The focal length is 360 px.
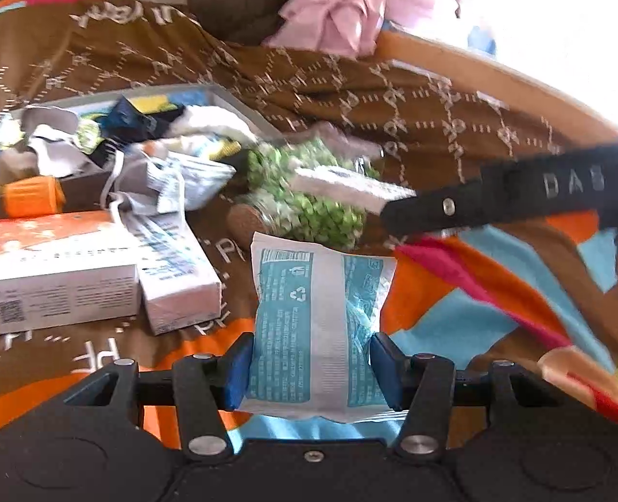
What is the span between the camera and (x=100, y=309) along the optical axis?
0.212 m

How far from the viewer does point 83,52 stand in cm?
48.9

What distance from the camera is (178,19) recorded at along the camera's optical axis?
0.614m

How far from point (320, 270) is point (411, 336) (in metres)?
0.135

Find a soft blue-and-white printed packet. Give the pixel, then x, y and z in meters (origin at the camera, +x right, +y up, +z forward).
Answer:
(315, 308), at (0.003, -0.023, 0.146)

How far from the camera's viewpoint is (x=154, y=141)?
0.310 metres

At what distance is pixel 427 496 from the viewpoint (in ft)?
0.150

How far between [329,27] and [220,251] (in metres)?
0.535

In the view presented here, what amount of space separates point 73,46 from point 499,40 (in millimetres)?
3014

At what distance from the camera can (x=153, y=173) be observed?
0.259 m

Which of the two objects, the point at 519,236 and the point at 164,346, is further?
the point at 519,236

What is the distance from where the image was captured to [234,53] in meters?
0.626

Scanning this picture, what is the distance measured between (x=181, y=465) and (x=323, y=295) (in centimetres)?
10.2

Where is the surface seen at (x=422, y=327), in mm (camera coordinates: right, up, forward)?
(87, -59, 263)

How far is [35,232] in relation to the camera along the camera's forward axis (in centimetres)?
20.1

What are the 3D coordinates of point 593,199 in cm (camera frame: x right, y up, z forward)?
(7.7, 1.4, 7.5)

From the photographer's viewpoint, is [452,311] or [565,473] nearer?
[565,473]

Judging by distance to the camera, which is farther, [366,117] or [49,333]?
[366,117]
